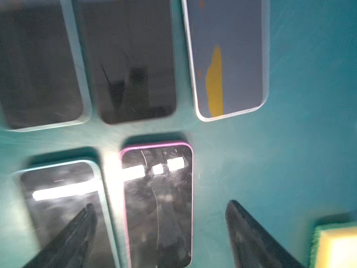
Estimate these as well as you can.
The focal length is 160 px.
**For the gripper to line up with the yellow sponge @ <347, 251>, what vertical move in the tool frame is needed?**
Down: 13.8 centimeters.

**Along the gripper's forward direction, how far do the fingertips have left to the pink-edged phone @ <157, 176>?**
6.0 centimeters.

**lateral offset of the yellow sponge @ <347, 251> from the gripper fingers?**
Right: 23.3 centimeters.

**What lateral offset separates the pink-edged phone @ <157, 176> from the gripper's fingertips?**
Right: 0.1 centimeters.

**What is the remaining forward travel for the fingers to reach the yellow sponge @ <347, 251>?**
4.4 centimeters.

